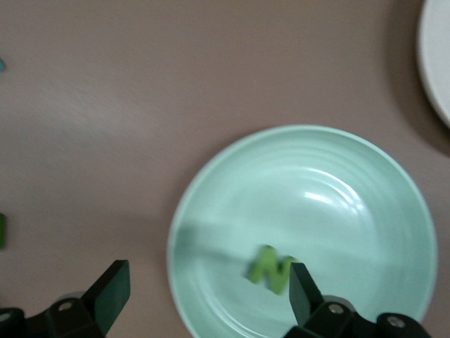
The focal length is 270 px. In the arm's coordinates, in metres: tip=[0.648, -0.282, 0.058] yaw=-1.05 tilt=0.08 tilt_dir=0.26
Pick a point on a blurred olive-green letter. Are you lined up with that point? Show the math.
Blurred olive-green letter: pixel (268, 267)
Where the gripper would land: (213, 250)
Offset right in the picture ≈ 0.044 m
Offset up in the picture ≈ -0.012 m
Picture right, in the arm's axes = (cos(yaw), sin(yaw)) = (cos(-1.05), sin(-1.05)) = (0.498, -0.867)
Picture up, in the arm's axes = (-sin(yaw), cos(yaw)) = (0.867, 0.498)
Move = offset right · picture right + offset up · picture up = 0.044 · (0.498, -0.867) + (-0.012) · (0.867, 0.498) = (0.012, -0.044) m
New position = tip + move = (0.648, -0.282) + (0.012, -0.044) = (0.660, -0.326) m
Distance to move = √(0.012² + (-0.044)²) = 0.046 m
Lined up (within 0.02 m)? 0.046 ≥ 0.02, so no
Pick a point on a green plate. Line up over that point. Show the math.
Green plate: pixel (365, 176)
Where the gripper would land: (213, 250)
Offset right in the picture ≈ 0.120 m
Offset up in the picture ≈ 0.057 m
Picture right, in the arm's axes = (cos(yaw), sin(yaw)) = (cos(-1.05), sin(-1.05)) = (0.498, -0.867)
Picture up, in the arm's axes = (-sin(yaw), cos(yaw)) = (0.867, 0.498)
Move = offset right · picture right + offset up · picture up = 0.120 · (0.498, -0.867) + 0.057 · (0.867, 0.498) = (0.109, -0.076) m
New position = tip + move = (0.648, -0.282) + (0.109, -0.076) = (0.757, -0.358) m
Distance to move = √(0.109² + (-0.076)²) = 0.133 m
Lined up already (within 0.02 m)? 0.133 ≥ 0.02, so no
